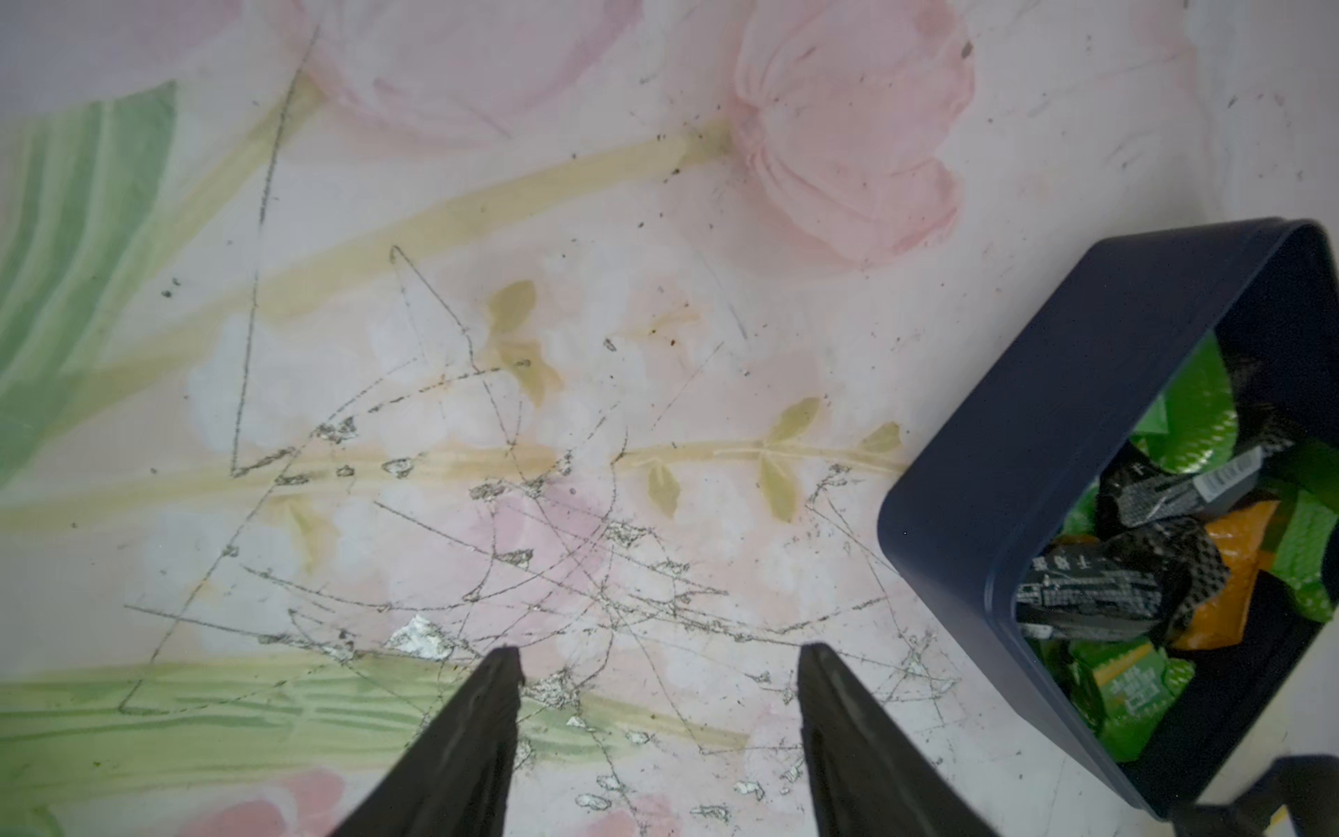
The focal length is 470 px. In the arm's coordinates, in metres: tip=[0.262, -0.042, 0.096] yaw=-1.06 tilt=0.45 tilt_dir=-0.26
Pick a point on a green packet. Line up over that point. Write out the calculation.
Green packet: pixel (1132, 681)
Spot straight below the gripper: (590, 521)
Error right in the picture ≈ 0.236 m
Error up in the picture ≈ -0.085 m
Picture right, in the arm's axes = (cos(yaw), sin(yaw)) = (cos(-1.06), sin(-1.06)) = (0.489, -0.872)
Picture up, in the arm's axes = (-sin(yaw), cos(yaw)) = (0.872, 0.489)
Move = error right × picture right + error up × picture up = 0.236 × (0.489, -0.872) + (-0.085) × (0.872, 0.489) = (0.041, -0.247) m
Goal = tip + move = (0.262, -0.042) + (0.041, -0.247) = (0.303, -0.289) m
Length of the move = √(0.041² + (-0.247)²) = 0.250 m
Lined up before the move (within 0.02 m)? 0.250 ≥ 0.02, so no
